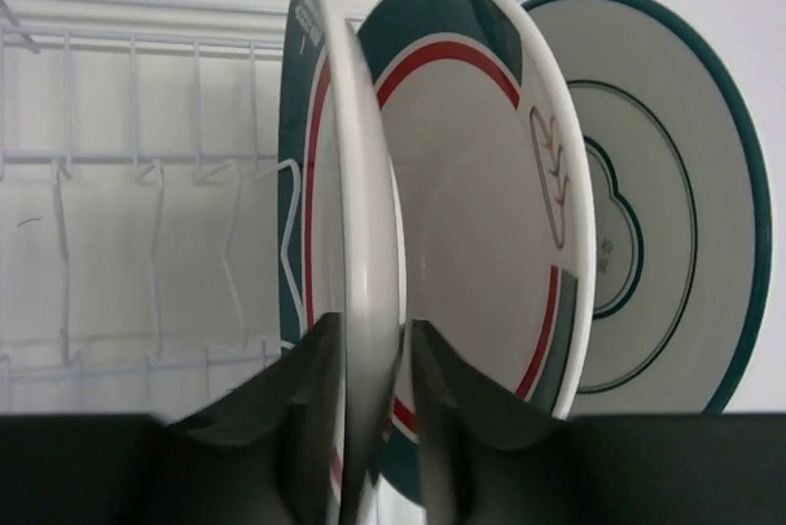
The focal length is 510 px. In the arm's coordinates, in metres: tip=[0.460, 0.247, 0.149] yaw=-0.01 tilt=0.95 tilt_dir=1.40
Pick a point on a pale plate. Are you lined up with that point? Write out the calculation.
Pale plate: pixel (680, 187)
Where the gripper would land if lowered vertically: (371, 331)
Error right in the image ≈ 0.101 m
Error up in the image ≈ 0.045 m
Image right, in the arm's axes = (cos(yaw), sin(yaw)) = (cos(-0.01), sin(-0.01)) = (1.000, -0.010)
Image up, in the arm's axes = (-sin(yaw), cos(yaw)) = (0.010, 1.000)
Move = error right × image right + error up × image up = 0.101 × (1.000, -0.010) + 0.045 × (0.010, 1.000) = (0.101, 0.044) m
New position = tip + move = (0.460, 0.247) + (0.101, 0.044) = (0.561, 0.291) m
Length of the move = √(0.101² + 0.044²) = 0.110 m
Lined up (within 0.02 m)? 0.110 ≥ 0.02, so no
